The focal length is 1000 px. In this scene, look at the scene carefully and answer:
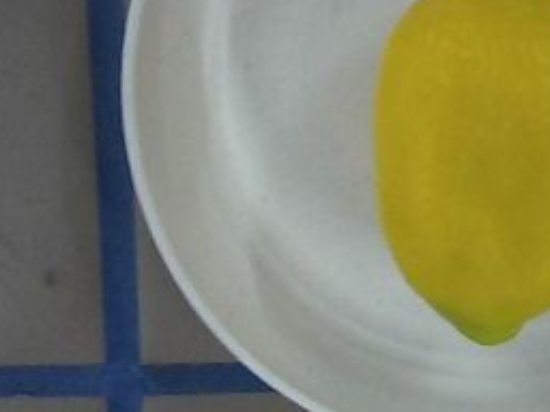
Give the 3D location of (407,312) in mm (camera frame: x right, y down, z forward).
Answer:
(37, 30, 282)

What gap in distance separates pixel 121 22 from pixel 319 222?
0.075 m

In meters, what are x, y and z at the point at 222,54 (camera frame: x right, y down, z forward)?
(-0.014, -0.039, 0.260)

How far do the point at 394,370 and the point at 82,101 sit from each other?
112 mm

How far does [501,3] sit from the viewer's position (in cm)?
21.3

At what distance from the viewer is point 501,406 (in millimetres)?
279

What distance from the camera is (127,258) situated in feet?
0.937

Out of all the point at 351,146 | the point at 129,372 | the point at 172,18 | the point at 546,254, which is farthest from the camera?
the point at 129,372

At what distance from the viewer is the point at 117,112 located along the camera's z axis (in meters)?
0.273

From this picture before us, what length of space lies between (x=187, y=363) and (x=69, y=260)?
0.147 feet

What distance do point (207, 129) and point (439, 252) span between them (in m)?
0.076

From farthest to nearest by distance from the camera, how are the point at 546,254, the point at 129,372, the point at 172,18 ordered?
1. the point at 129,372
2. the point at 172,18
3. the point at 546,254

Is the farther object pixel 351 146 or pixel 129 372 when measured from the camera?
pixel 129 372

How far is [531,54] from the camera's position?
0.206 meters

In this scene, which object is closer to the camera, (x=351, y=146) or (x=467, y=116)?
(x=467, y=116)

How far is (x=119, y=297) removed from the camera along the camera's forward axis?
0.289m

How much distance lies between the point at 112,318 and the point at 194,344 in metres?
0.024

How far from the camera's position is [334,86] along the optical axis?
265mm

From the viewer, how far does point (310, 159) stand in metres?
0.271

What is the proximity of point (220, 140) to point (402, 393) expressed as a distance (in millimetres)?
86

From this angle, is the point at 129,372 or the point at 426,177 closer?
the point at 426,177

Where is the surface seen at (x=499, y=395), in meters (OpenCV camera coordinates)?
(0.063, 0.053, 0.281)

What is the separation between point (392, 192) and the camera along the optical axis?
0.231m
